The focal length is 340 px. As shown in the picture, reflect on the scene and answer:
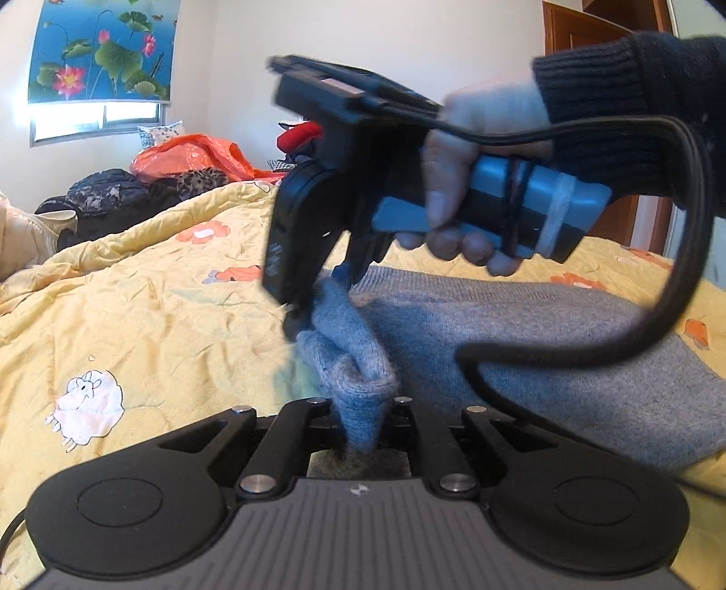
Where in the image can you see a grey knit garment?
(522, 327)

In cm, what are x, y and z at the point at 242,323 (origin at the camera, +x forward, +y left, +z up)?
(26.9, 9.6, -1.7)

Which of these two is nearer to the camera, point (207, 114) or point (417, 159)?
point (417, 159)

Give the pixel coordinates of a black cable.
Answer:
(590, 350)

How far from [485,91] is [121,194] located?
0.881 metres

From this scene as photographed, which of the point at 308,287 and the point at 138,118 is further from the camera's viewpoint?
the point at 138,118

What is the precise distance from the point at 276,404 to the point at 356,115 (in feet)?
0.524

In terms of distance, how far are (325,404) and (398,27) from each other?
106.20 inches

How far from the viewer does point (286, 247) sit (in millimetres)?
167

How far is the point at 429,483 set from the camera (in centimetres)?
6.0

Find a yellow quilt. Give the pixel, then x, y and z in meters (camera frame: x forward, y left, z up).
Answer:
(159, 309), at (0.278, 0.186, -0.007)

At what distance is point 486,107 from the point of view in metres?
0.126

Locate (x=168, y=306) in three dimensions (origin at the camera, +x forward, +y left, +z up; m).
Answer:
(0.284, 0.179, -0.004)

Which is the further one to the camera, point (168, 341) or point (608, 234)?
point (608, 234)

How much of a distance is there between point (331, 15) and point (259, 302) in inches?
107.33

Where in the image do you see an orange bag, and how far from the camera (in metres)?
(195, 157), 0.843 metres

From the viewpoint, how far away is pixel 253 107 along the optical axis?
7.727 ft

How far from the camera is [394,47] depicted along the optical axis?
1939 mm

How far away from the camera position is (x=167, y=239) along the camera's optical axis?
516 mm

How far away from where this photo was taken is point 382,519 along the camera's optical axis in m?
0.050

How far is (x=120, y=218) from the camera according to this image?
20.28 inches
